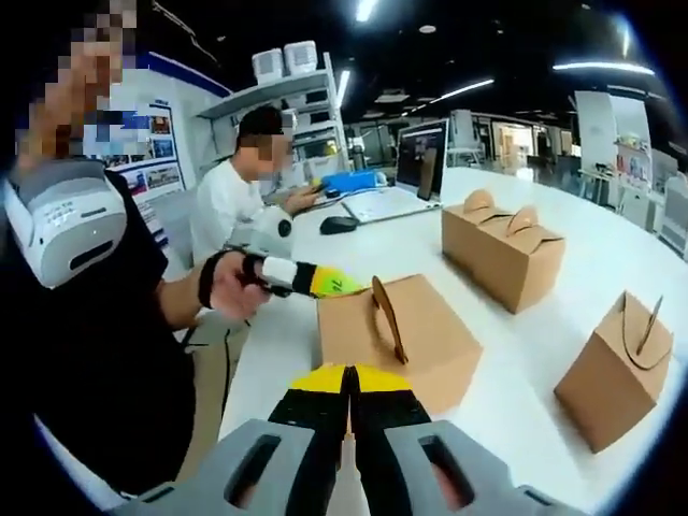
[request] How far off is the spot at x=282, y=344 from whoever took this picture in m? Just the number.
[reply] 0.258
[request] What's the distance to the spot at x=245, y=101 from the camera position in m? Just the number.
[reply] 1.834
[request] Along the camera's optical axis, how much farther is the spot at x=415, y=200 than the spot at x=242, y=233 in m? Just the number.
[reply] 0.425
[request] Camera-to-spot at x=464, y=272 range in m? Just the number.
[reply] 0.321
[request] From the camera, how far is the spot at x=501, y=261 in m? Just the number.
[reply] 0.229
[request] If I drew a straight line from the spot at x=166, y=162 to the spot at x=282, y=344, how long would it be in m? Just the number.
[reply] 2.065
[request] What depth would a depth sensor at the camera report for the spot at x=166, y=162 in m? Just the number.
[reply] 1.334
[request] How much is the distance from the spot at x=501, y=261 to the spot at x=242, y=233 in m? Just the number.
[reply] 0.309
